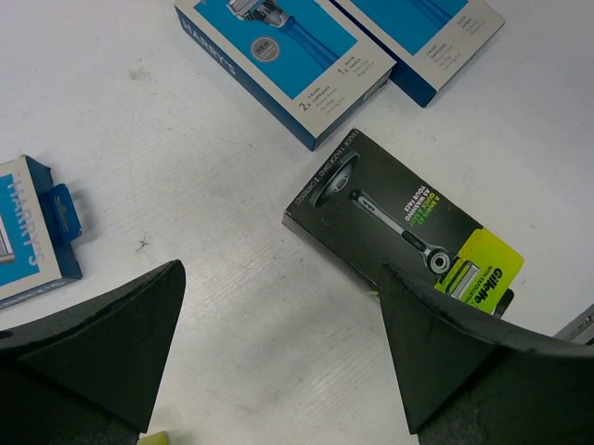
Let me know the depth of point <342, 126>.

approximately 37 cm

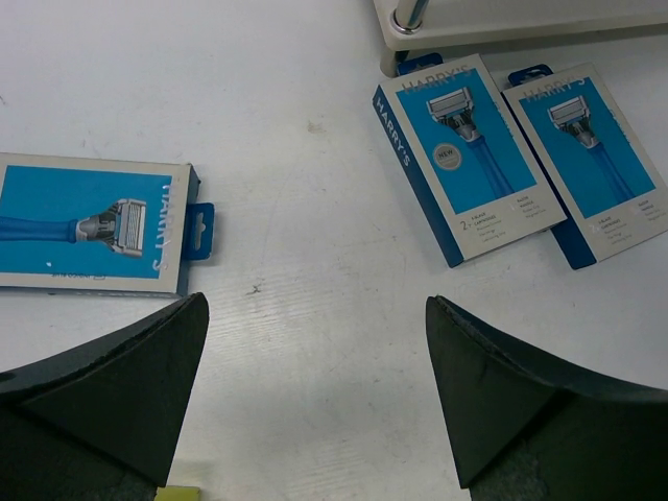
Let me know the depth of point <429, 433>.

approximately 35 cm

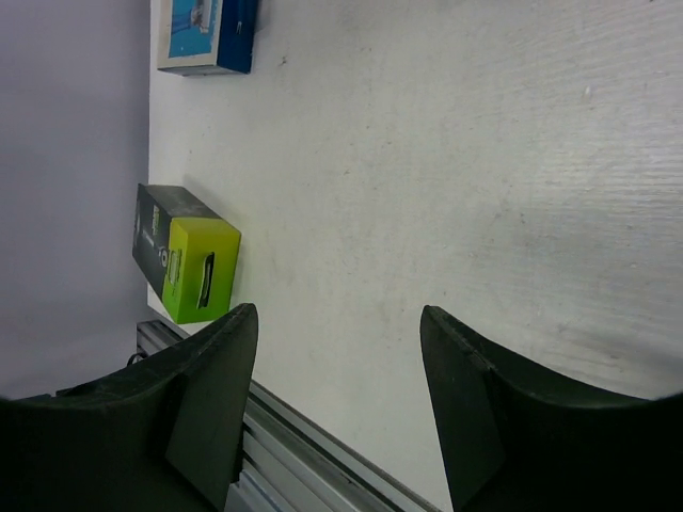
Let me know the depth of point <426, 369>.

approximately 14 cm

